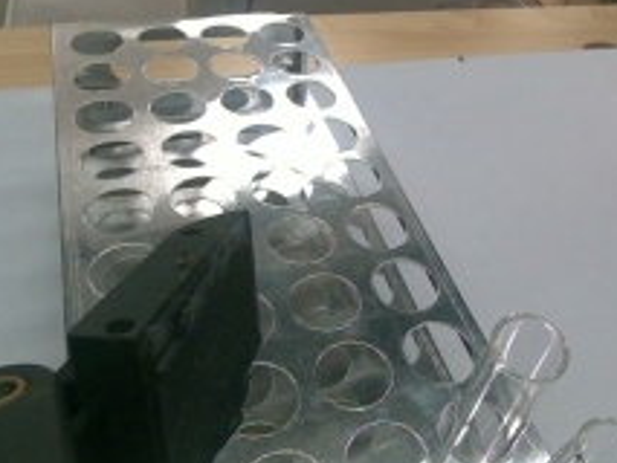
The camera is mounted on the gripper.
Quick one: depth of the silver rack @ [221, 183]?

About 7.9 inches.

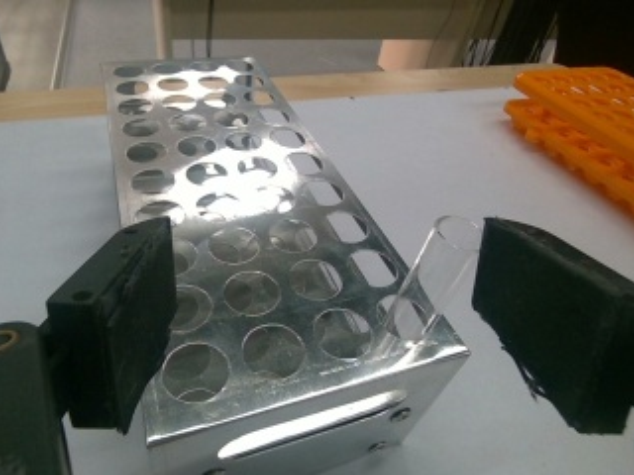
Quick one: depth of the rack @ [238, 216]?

About 6.8 inches.

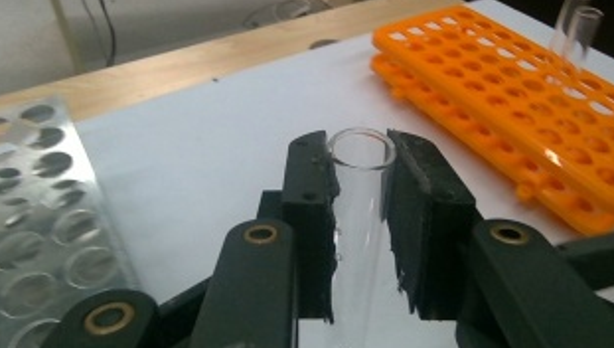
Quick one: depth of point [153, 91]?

About 16.4 inches.

